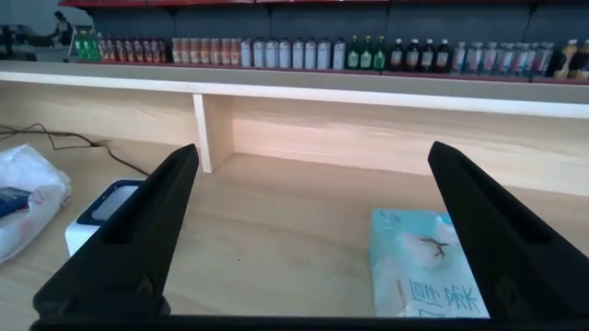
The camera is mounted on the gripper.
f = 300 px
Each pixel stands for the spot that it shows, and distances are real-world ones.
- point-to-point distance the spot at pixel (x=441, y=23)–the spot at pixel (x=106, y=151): 186 cm.
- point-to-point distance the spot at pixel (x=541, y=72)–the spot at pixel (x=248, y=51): 169 cm.
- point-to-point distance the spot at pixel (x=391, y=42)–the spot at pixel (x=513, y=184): 161 cm.
